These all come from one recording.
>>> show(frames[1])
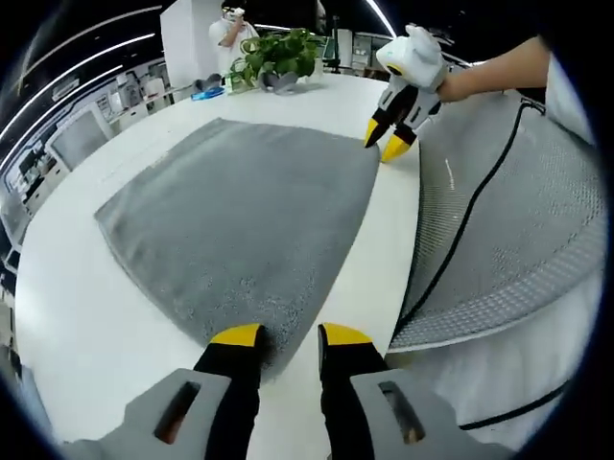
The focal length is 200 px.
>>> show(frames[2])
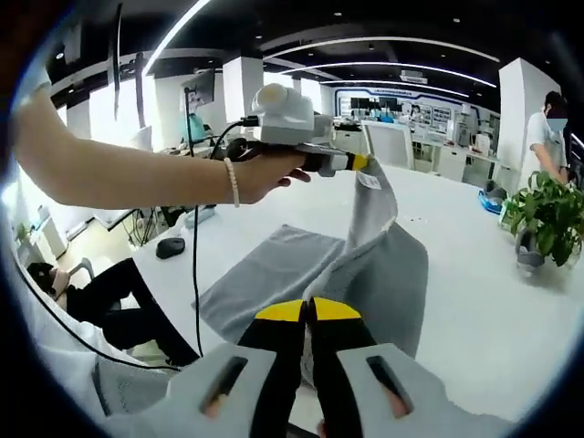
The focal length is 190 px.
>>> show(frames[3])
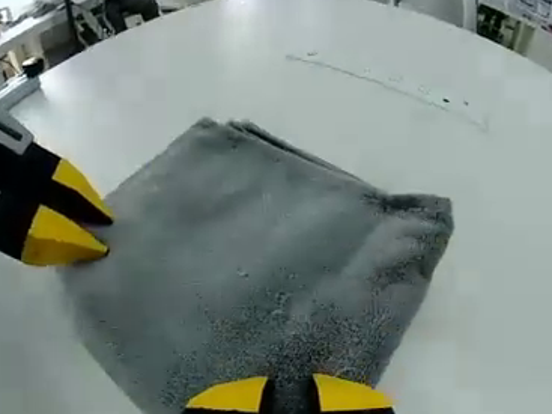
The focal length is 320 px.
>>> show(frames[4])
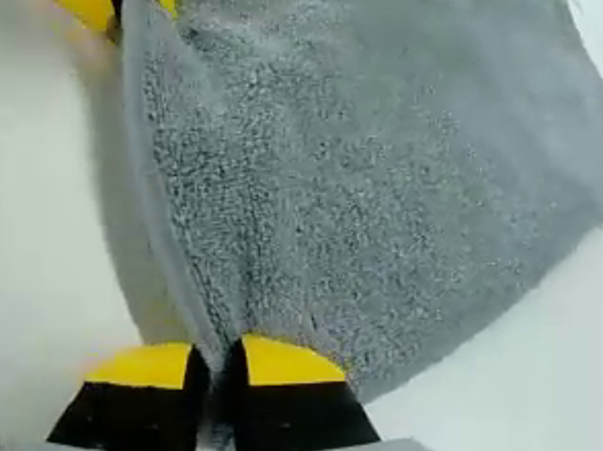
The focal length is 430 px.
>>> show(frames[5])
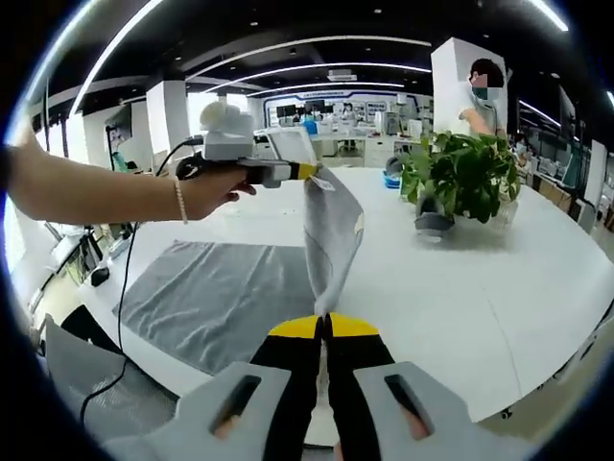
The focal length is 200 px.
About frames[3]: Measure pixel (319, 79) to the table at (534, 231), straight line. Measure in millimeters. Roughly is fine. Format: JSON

{"answer_mm": 288}

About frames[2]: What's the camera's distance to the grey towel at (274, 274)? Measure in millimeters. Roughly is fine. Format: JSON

{"answer_mm": 387}

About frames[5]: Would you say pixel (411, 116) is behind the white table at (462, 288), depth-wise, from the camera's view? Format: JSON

{"answer": true}

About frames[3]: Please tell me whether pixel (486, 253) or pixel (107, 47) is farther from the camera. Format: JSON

{"answer": "pixel (107, 47)"}

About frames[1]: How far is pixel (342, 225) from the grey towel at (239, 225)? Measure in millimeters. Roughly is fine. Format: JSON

{"answer_mm": 95}

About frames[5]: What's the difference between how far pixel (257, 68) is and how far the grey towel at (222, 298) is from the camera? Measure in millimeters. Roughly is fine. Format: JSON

{"answer_mm": 3805}

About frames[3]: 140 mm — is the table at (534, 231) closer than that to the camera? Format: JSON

{"answer": false}

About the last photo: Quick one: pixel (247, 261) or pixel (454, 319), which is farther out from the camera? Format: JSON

{"answer": "pixel (247, 261)"}

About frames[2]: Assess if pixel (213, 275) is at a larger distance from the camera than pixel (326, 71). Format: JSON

{"answer": false}

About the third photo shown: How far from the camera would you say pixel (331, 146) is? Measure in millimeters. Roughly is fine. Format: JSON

{"answer_mm": 269}

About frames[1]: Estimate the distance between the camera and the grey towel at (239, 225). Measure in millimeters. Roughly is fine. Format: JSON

{"answer_mm": 183}

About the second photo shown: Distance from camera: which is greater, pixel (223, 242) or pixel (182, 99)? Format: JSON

{"answer": "pixel (182, 99)"}

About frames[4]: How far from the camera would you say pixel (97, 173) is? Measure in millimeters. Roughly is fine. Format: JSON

{"answer_mm": 132}

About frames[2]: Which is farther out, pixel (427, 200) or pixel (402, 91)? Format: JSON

{"answer": "pixel (402, 91)"}

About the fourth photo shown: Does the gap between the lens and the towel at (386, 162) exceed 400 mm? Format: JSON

{"answer": false}

